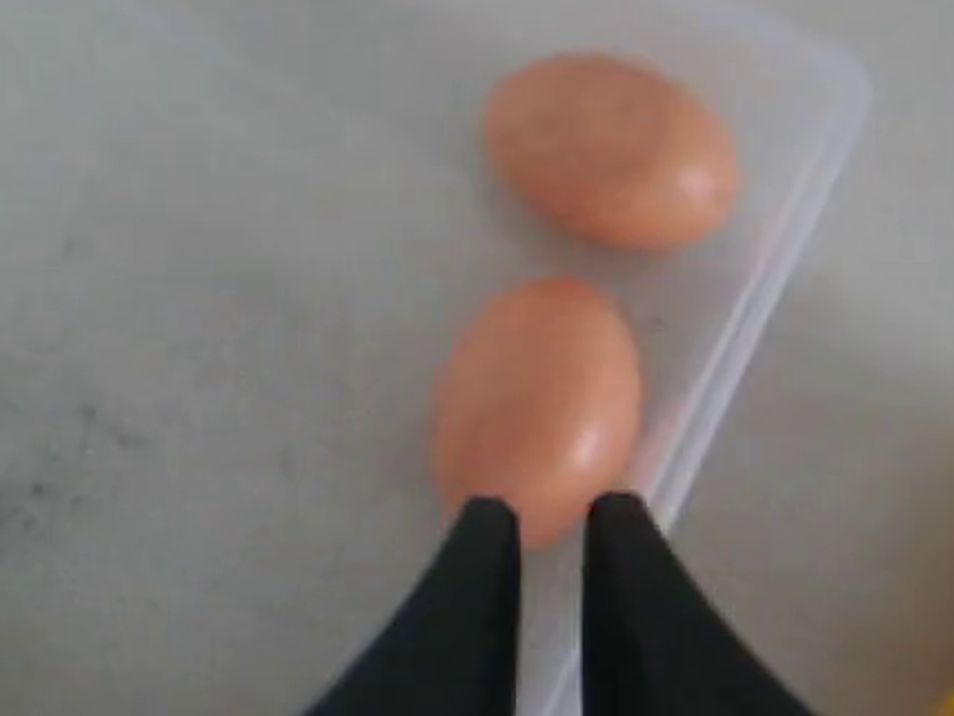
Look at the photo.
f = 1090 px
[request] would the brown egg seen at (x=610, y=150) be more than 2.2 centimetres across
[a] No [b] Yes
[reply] b
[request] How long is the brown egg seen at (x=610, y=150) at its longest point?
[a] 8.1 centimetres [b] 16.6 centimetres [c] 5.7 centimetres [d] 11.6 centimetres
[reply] c
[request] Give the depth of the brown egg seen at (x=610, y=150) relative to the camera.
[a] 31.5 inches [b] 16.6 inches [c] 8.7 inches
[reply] c
